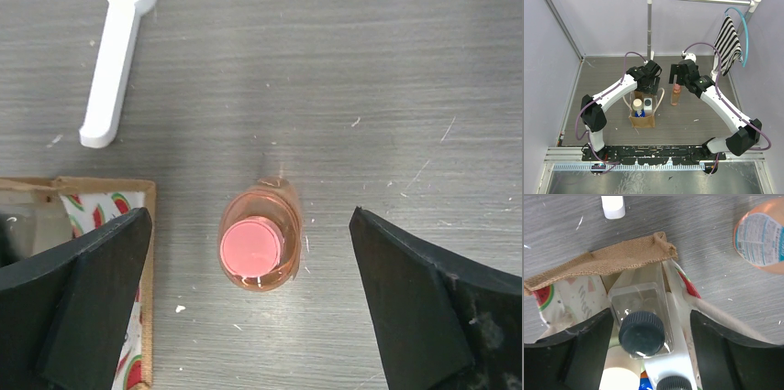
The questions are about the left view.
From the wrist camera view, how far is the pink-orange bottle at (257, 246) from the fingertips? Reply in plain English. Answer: The pink-orange bottle at (257, 246) sits 3.8 centimetres from the gripper's fingertips.
